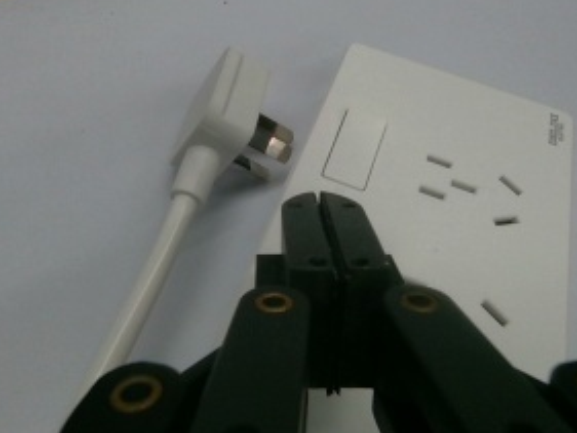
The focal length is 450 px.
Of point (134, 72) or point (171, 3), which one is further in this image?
point (171, 3)

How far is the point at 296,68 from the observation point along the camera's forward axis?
0.625ft

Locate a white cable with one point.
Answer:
(144, 276)

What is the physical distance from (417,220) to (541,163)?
51 mm

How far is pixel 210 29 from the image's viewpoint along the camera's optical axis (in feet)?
0.641

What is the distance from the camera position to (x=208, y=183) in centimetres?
13.3

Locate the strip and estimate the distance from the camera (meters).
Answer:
[463,195], 0.138 meters

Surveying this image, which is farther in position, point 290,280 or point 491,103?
point 491,103

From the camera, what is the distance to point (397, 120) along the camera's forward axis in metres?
0.150

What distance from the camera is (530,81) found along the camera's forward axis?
0.204 m

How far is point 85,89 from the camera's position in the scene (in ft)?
0.564

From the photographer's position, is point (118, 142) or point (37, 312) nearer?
point (37, 312)

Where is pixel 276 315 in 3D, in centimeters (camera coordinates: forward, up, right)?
(6.9, -1.5, -0.2)

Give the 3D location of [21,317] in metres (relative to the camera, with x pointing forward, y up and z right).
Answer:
(0.129, -0.030, -0.079)

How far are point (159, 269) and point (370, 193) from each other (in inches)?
2.55

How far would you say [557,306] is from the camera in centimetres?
12.4

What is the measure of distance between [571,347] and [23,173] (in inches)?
7.56

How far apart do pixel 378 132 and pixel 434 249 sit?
0.140 ft

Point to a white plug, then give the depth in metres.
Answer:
(220,113), 0.129 metres

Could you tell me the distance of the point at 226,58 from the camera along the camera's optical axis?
0.463 ft
